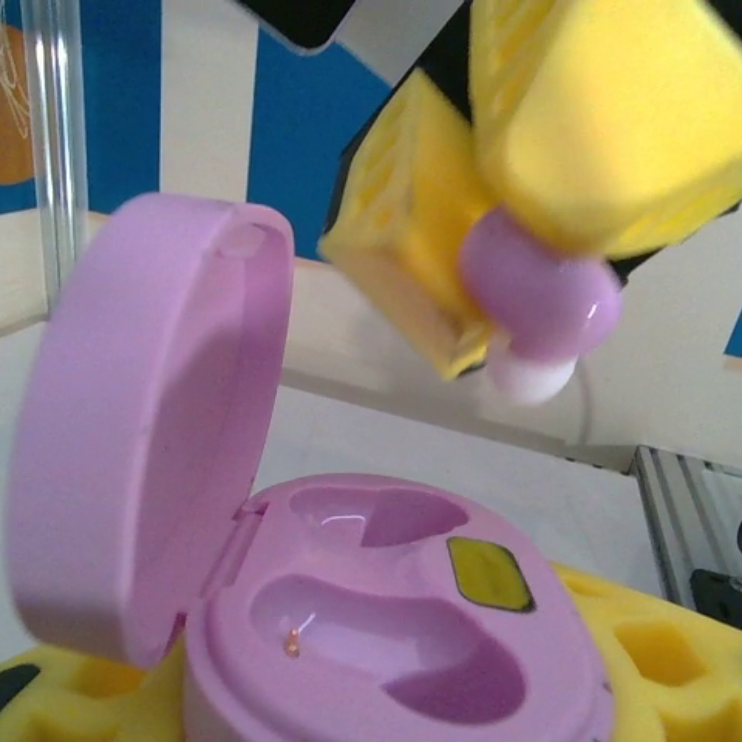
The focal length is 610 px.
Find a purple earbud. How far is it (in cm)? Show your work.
Pixel: (554, 305)
Edge pixels: (464, 281), (593, 348)
Apparent span = √((593 - 464)² + (348 - 281)²) = 145 px
Physical span ≈ 1.8 cm
Distance from the camera = focal length × physical span / apparent span = 610 × 1.8 / 145 = 7.6 cm
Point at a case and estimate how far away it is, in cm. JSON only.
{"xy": [340, 606], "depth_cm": 6.7}
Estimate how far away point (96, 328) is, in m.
0.06
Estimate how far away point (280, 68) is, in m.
0.64
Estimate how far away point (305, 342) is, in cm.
74.4
